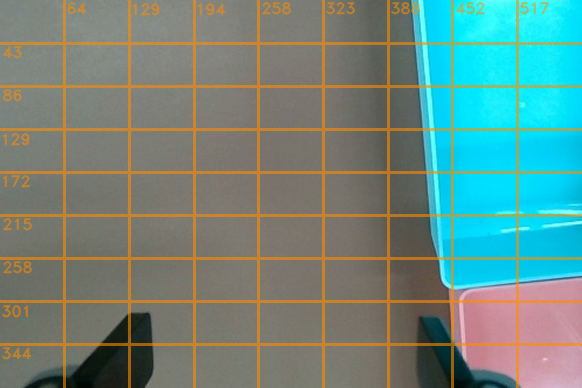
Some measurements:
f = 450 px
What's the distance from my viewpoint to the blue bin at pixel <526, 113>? Maybe 50.5 cm.
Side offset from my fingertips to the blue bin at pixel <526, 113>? Close to 24.8 cm to the right.
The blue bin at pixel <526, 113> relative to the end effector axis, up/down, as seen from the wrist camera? Just 7.3 cm up.
